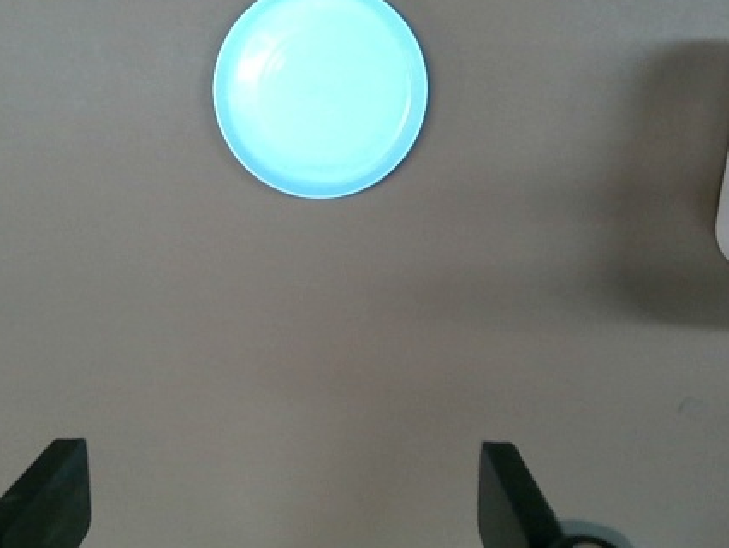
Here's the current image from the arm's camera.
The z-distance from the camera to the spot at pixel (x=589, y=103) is 59 centimetres.
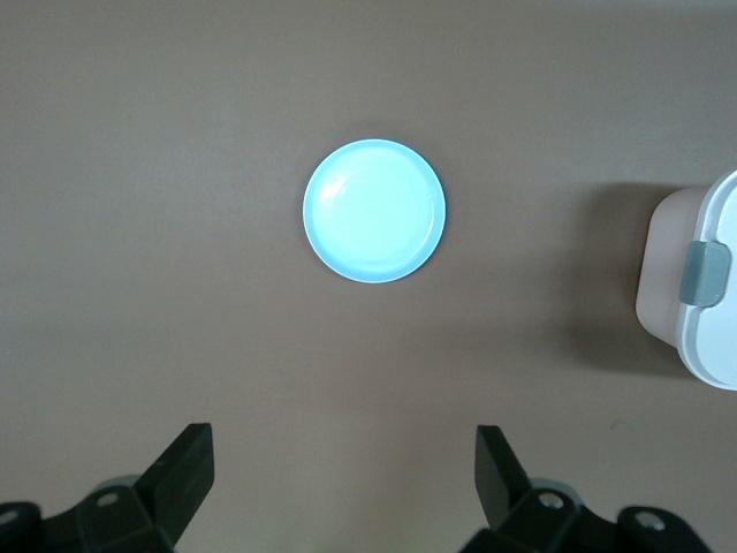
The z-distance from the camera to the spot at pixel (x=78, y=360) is 64 centimetres.
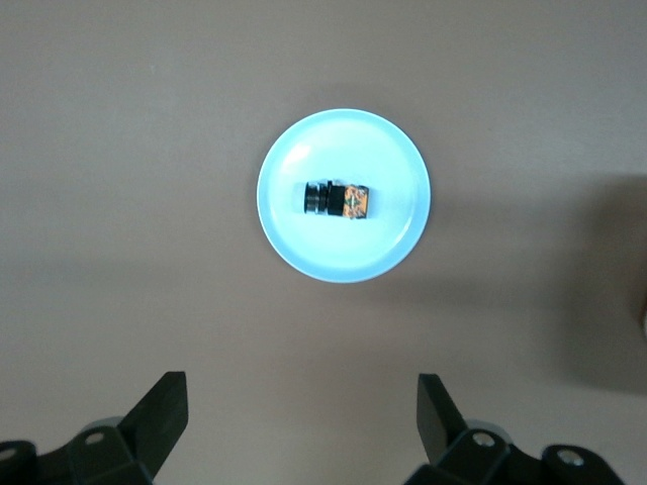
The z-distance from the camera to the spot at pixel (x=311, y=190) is 41 centimetres.
